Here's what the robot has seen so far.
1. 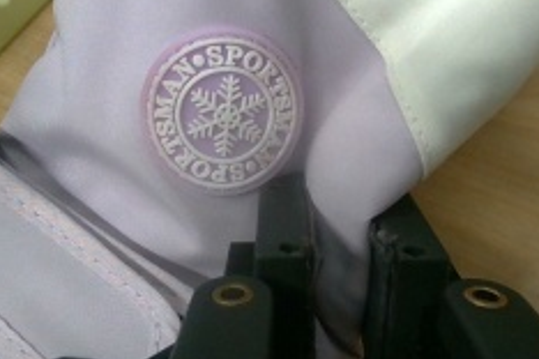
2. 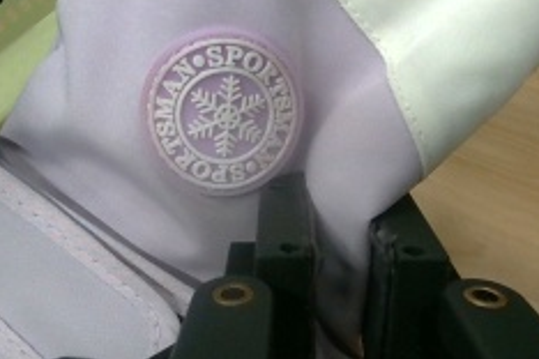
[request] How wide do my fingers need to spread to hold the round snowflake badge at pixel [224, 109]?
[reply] Looks like 0.028 m.
